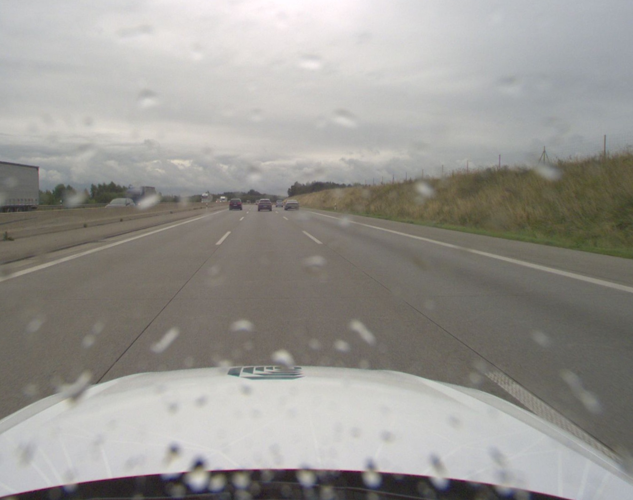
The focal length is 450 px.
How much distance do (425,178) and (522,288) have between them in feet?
133

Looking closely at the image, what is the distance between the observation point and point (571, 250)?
13.4m

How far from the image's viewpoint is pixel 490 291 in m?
7.72

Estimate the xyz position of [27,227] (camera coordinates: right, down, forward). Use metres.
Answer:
(-10.69, -0.78, 15.36)

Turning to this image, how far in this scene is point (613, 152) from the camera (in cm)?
2342

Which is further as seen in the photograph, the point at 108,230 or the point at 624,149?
the point at 624,149

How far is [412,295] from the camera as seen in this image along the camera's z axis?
7.37 metres

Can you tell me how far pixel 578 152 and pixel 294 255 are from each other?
20796 mm

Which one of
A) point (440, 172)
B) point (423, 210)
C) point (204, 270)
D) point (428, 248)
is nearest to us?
point (204, 270)

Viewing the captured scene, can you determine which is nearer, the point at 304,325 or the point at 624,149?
the point at 304,325

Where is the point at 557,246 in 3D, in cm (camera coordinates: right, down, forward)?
(701, -19, 1455)

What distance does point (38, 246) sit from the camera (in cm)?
1359

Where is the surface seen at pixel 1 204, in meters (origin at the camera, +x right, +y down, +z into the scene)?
(-22.39, -3.03, 29.12)

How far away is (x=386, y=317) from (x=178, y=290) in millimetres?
3544

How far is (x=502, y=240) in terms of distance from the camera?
16.6m

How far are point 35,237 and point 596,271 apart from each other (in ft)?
54.8

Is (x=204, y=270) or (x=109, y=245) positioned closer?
(x=204, y=270)

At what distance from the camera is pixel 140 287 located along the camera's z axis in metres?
7.58

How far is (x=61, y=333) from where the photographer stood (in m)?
5.00

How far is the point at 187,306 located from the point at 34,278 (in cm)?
418

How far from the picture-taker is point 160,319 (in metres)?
5.66

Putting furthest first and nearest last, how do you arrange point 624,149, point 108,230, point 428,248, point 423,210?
point 423,210
point 624,149
point 108,230
point 428,248

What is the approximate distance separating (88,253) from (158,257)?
263cm
